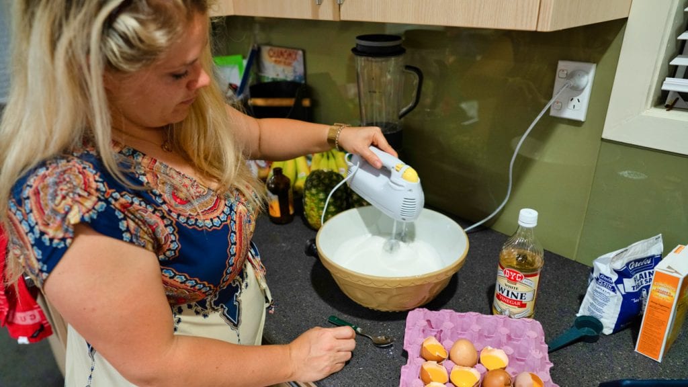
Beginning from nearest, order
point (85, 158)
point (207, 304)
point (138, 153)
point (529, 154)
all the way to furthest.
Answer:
point (85, 158)
point (138, 153)
point (207, 304)
point (529, 154)

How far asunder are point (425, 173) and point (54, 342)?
149 centimetres

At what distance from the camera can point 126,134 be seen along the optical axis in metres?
0.68

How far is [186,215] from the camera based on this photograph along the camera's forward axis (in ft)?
2.18

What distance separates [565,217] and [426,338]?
0.52 meters

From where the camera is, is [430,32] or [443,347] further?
[430,32]

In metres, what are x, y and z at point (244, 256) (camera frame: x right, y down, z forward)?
(-0.17, 0.11, 0.79)

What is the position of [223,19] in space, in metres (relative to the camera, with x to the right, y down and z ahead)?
(-0.41, -0.59, 1.54)

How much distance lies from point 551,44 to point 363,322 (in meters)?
0.71

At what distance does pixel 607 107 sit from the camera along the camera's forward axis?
916 millimetres

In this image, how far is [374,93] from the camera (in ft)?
4.27

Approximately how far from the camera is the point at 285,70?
1621mm

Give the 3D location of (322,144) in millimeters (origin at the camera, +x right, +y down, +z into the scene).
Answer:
(-53, -118, 1092)

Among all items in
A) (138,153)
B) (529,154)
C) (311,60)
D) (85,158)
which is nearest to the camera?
(85,158)

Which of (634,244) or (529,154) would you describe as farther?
(529,154)

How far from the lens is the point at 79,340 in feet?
2.68

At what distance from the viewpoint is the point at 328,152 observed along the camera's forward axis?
134cm

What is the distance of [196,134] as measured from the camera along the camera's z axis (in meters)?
0.78

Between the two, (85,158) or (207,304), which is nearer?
(85,158)

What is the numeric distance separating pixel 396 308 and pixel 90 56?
0.66 metres

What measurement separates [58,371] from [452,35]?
206cm

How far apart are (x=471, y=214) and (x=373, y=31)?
0.58 meters

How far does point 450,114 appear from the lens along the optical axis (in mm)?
1188
